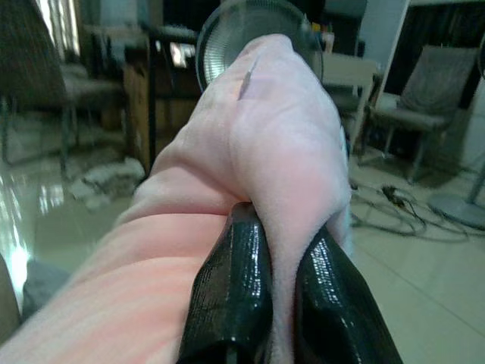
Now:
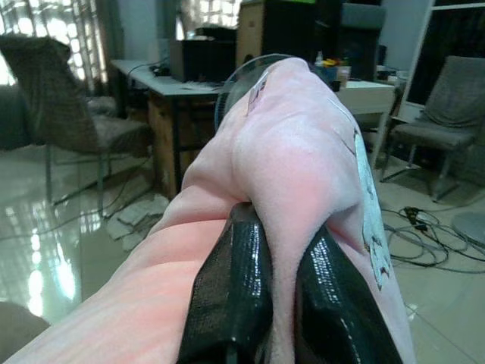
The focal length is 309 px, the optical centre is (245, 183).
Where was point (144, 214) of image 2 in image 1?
[112, 175]
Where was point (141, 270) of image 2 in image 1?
on the gripper
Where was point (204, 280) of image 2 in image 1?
on the gripper
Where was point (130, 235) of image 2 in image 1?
[96, 195]
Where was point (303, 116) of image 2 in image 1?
moved
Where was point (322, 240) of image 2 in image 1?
on the gripper
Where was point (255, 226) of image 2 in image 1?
on the gripper
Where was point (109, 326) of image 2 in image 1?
on the gripper
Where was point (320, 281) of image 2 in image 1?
on the gripper
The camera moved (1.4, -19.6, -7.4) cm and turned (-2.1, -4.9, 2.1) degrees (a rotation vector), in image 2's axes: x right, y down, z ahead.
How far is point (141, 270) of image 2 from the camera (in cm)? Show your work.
Match in image 1: it moves with the camera, so can't triangulate
Estimated depth ≈ 9.9 cm
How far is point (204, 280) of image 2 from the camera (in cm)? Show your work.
Match in image 1: it moves with the camera, so can't triangulate
Estimated depth ≈ 6.5 cm
